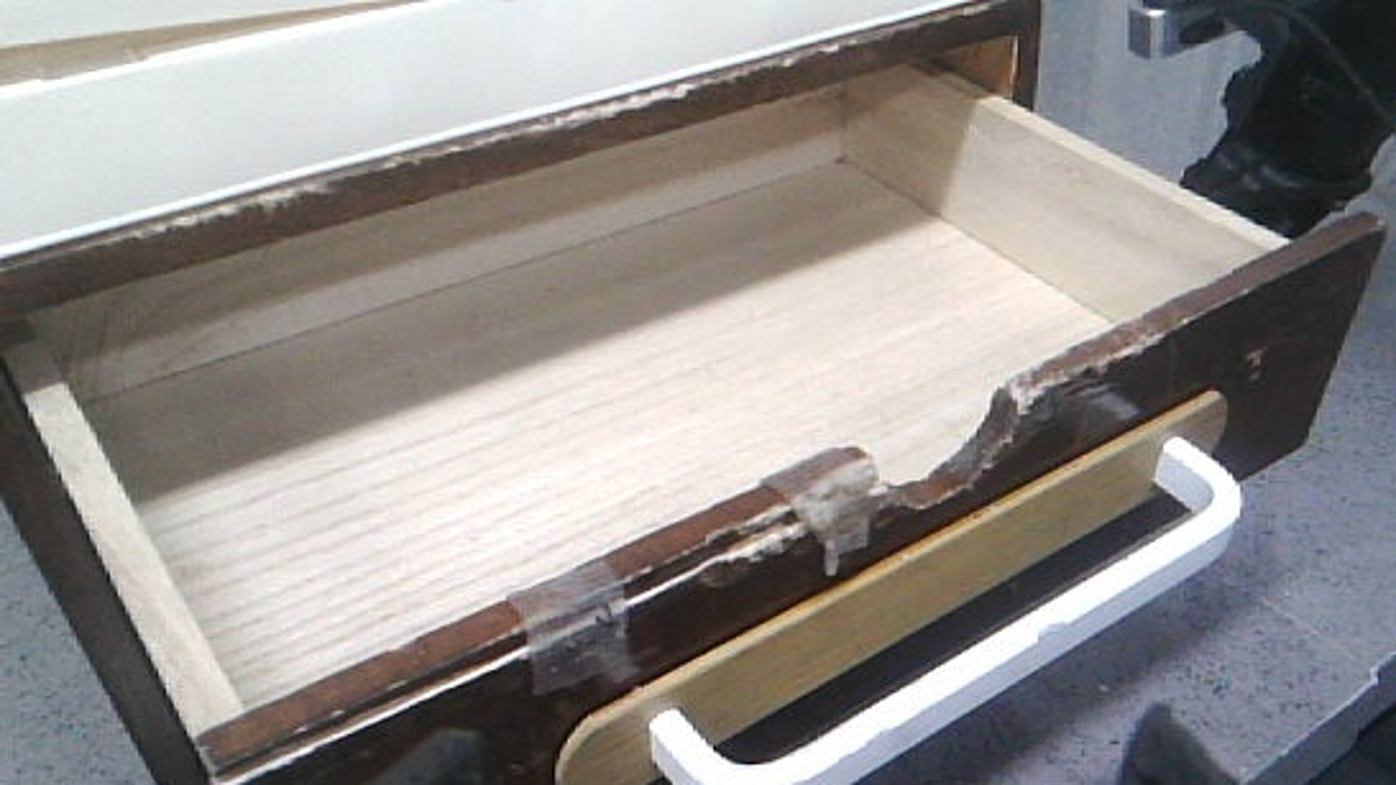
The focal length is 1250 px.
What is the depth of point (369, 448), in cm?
36.9
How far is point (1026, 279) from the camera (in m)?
0.44
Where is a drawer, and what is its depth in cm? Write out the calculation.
Pixel: (479, 443)
Opposite edges: (78, 623), (1363, 281)
Size in the image = √((1363 - 78)² + (623 - 281)²) = 1330 px
Real size ≈ 35.9 cm
Depth = focal length · real size / size in the image = 1250 · 35.9 / 1330 = 33.7 cm
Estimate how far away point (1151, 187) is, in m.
0.40
